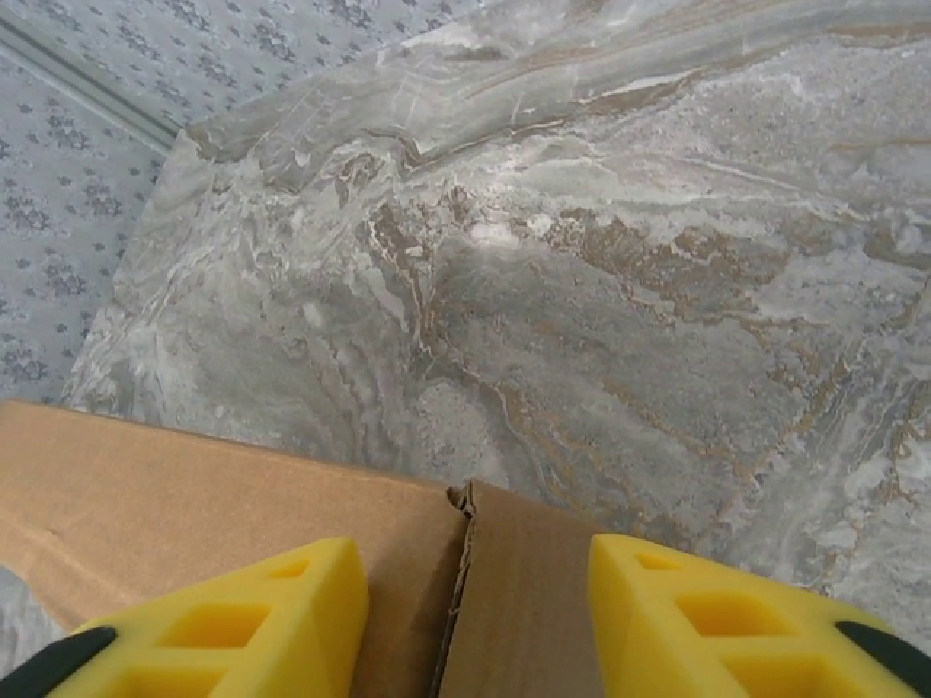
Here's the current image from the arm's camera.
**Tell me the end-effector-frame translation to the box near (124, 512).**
Left: 92 mm / down: 31 mm / forward: 48 mm

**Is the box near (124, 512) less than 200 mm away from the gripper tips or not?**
Yes

